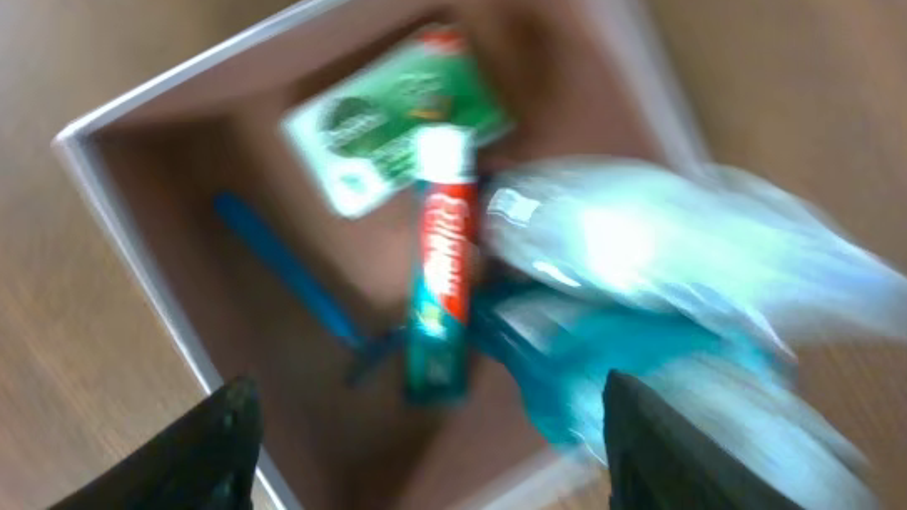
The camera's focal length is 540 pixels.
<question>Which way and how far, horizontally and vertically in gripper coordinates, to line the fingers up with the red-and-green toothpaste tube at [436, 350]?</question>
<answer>right by 8 millimeters and down by 102 millimeters</answer>
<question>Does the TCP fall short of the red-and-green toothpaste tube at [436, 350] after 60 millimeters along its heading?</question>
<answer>yes</answer>
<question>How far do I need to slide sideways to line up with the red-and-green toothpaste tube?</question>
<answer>right by 8 millimeters</answer>
